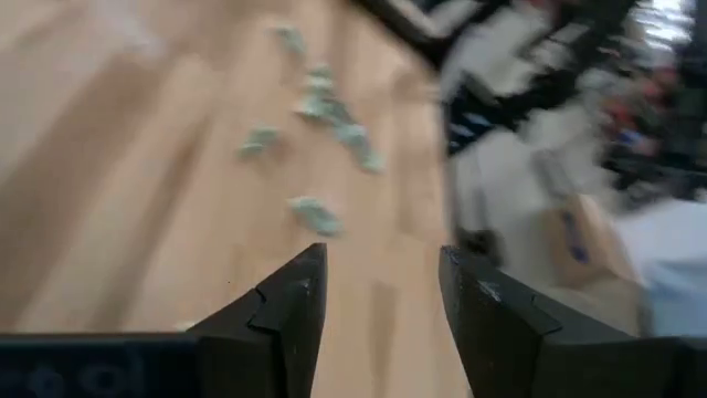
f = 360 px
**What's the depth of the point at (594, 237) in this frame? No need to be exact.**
165cm

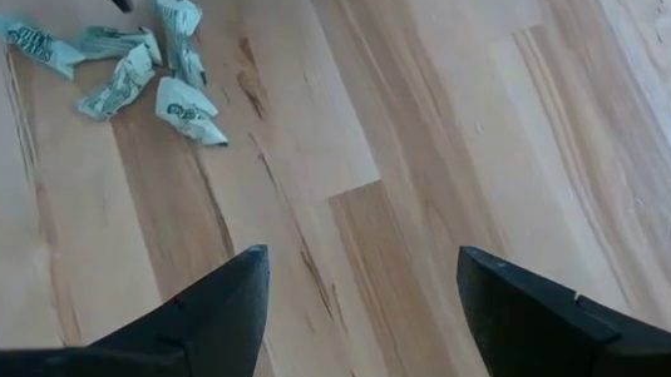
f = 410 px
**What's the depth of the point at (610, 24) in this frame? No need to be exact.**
25cm

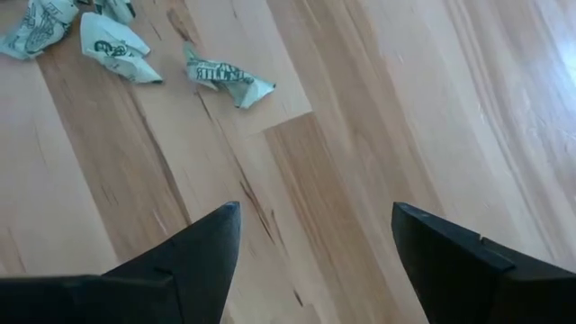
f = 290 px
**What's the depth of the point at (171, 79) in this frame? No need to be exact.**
17cm

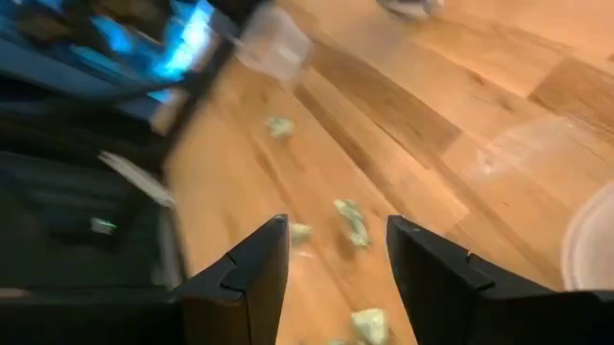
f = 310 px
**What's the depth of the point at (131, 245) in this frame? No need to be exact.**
61cm

